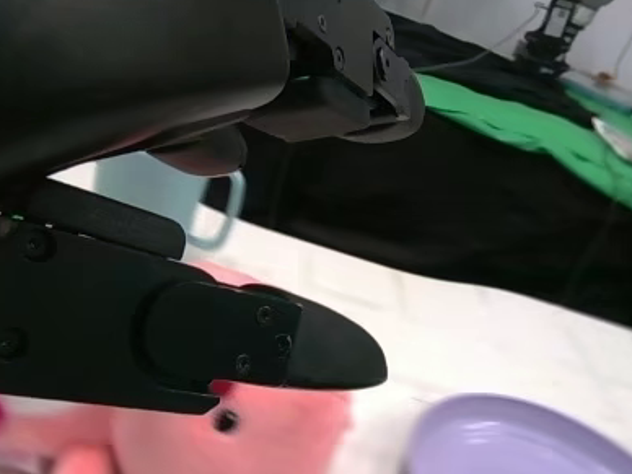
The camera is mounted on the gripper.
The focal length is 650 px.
The range from the camera to the spot at pixel (168,51) is 7.5 cm.
Looking through the camera, the spot at pixel (548,52) is about 131.9 cm away.
Looking through the camera, the spot at pixel (564,318) is about 68.1 cm away.
The z-distance from the camera to the spot at pixel (96,4) is 6.8 cm.
The z-distance from the camera to the spot at pixel (538,411) is 45.7 cm.
Measured in 3D, the distance from the spot at pixel (452,373) to the spot at pixel (548,52) is 101.0 cm.
Relative to the camera, the spot at pixel (452,373) is deeper than the spot at pixel (67,155) by 43.3 cm.
